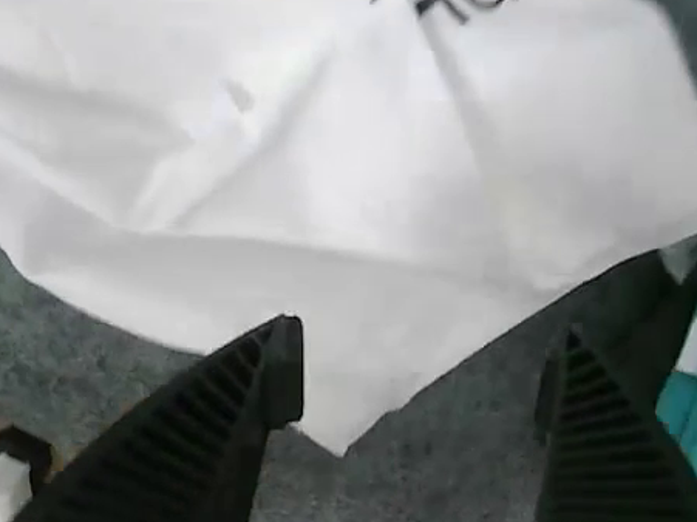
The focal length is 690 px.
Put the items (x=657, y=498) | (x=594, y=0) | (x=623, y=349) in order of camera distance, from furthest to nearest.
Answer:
(x=623, y=349) → (x=594, y=0) → (x=657, y=498)

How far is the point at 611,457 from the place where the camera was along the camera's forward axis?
0.309 feet

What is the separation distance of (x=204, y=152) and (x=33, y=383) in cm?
9.5

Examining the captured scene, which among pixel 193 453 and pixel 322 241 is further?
pixel 322 241

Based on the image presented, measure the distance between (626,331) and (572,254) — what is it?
0.036 metres

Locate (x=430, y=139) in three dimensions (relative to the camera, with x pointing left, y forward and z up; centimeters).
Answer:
(-2.2, 18.5, 3.2)

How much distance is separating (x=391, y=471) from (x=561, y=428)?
143mm

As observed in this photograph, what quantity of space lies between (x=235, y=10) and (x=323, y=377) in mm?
112

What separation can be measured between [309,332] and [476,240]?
0.057m

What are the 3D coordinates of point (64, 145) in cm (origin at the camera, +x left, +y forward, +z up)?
(7.3, 17.8, 3.0)

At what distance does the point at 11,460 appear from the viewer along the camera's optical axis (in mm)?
225

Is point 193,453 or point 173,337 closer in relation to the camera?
point 193,453

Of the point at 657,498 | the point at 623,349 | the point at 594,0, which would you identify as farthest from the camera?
the point at 623,349

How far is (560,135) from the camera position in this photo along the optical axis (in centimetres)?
18.6

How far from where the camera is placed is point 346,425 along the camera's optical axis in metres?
0.227

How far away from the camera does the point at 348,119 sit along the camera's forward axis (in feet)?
0.599

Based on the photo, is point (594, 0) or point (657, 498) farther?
point (594, 0)

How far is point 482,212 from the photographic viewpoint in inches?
7.65

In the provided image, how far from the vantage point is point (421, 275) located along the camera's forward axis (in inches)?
7.99

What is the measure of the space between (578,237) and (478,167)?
0.119 ft

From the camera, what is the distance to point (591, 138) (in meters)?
0.185

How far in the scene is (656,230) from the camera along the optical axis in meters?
0.196

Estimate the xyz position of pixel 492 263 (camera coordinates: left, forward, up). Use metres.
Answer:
(-0.042, 0.201, -0.001)
